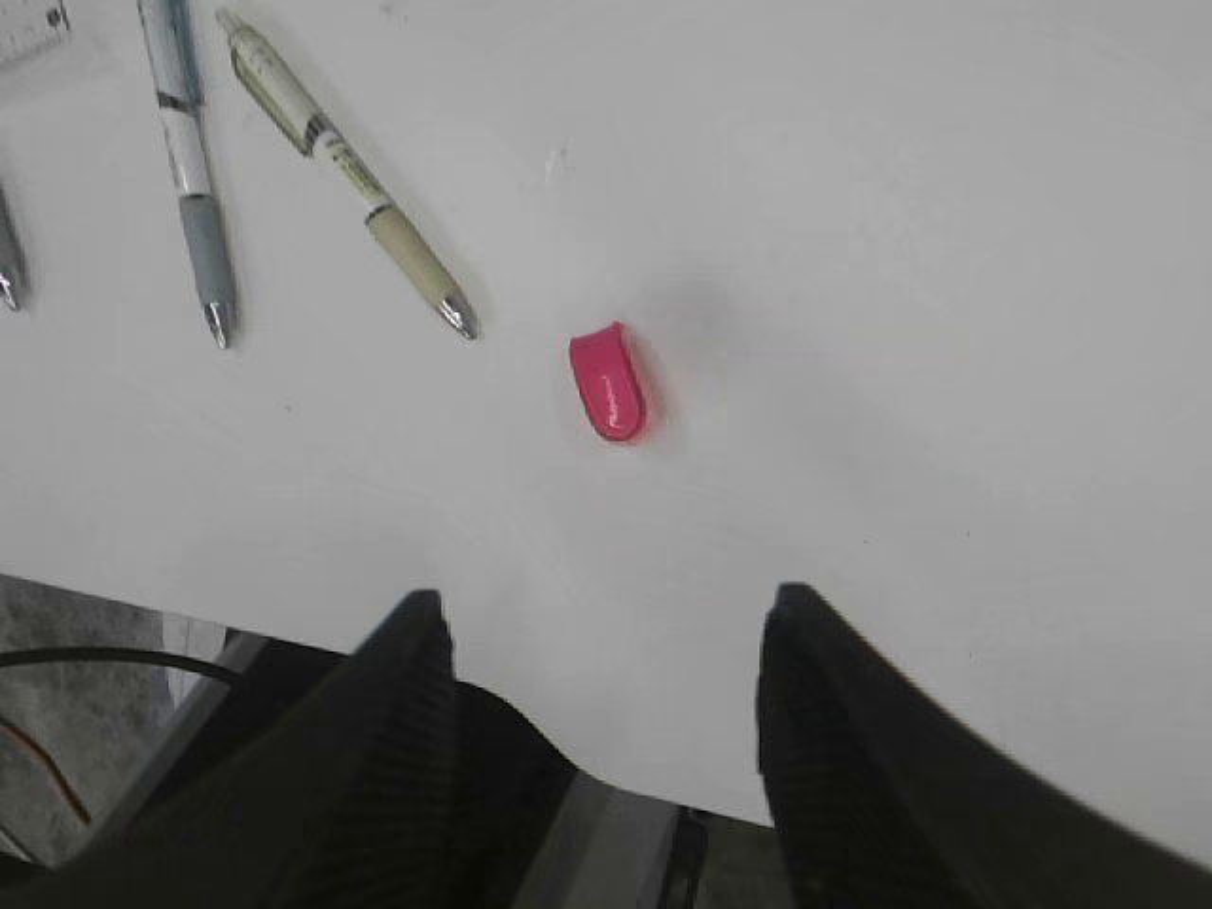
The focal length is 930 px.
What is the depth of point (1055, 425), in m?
0.298
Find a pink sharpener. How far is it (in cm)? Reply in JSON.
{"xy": [610, 383], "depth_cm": 28.6}
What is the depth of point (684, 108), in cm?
31.3
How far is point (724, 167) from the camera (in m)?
0.312
